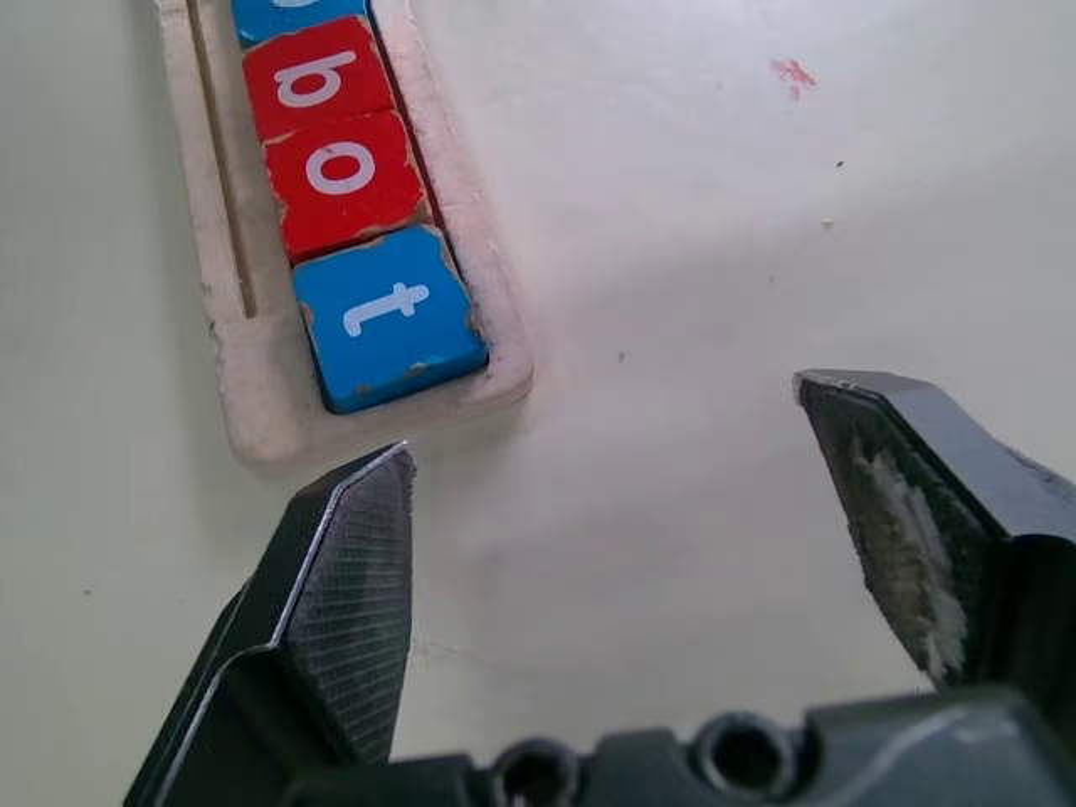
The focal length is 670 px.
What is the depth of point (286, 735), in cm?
6.5
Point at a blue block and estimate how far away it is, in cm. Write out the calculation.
Position in the image: (387, 306)
Edges: (313, 342), (464, 291)
Size in the image = sqrt((464 - 313)**2 + (342 - 291)**2) = 159 px
Real size ~ 3.0 cm
Distance = focal length * real size / size in the image = 670 * 3.0 / 159 = 12.6 cm
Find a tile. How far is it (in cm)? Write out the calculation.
Position in the image: (315, 76)
Edges: (250, 93), (380, 59)
Size in the image = sqrt((380 - 250)**2 + (93 - 59)**2) = 134 px
Real size ~ 2.9 cm
Distance = focal length * real size / size in the image = 670 * 2.9 / 134 = 14.5 cm
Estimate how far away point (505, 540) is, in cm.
12.7
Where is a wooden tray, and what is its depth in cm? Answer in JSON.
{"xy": [281, 429], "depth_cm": 12.5}
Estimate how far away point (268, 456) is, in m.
0.125
